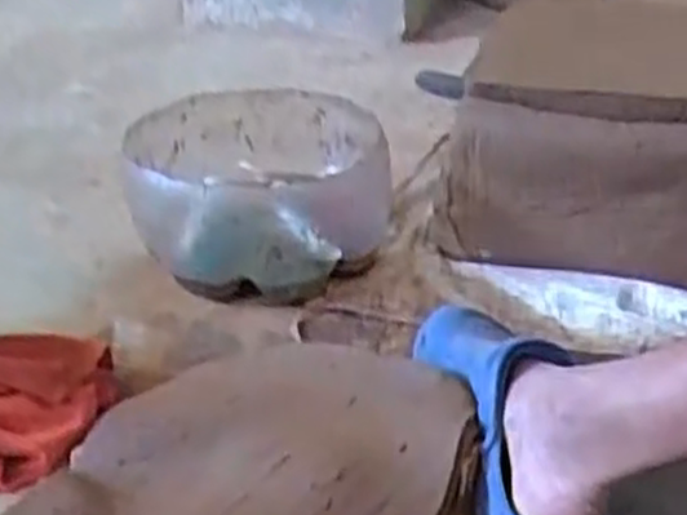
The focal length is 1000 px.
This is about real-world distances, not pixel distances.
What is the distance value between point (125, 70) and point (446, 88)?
0.46m

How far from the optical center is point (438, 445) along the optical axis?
66.2cm

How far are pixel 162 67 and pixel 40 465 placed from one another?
87.3 centimetres

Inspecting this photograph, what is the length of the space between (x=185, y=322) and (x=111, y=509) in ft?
1.01

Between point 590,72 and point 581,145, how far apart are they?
32.3 cm

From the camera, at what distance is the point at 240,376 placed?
2.500ft

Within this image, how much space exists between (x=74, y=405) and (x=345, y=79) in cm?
81.1

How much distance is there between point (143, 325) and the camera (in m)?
0.96

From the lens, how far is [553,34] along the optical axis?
1.15 metres

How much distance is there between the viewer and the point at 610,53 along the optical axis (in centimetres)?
113.3

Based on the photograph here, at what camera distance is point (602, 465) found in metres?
0.61

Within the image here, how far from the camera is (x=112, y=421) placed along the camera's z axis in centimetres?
73.4

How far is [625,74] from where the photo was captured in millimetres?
1167

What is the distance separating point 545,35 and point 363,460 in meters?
0.66

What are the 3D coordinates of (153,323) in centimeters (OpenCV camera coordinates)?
(-17.2, 6.3, 96.1)

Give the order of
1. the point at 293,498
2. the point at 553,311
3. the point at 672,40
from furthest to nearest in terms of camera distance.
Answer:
the point at 672,40 > the point at 553,311 > the point at 293,498

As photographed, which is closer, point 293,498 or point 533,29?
point 293,498

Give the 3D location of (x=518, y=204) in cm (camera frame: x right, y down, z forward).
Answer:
(16.7, -5.0, 95.7)

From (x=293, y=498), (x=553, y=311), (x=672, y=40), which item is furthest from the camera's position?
(x=672, y=40)

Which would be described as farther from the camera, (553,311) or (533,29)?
(533,29)

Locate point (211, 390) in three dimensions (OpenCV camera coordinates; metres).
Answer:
(-0.096, 0.099, 0.754)

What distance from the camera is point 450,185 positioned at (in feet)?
3.19
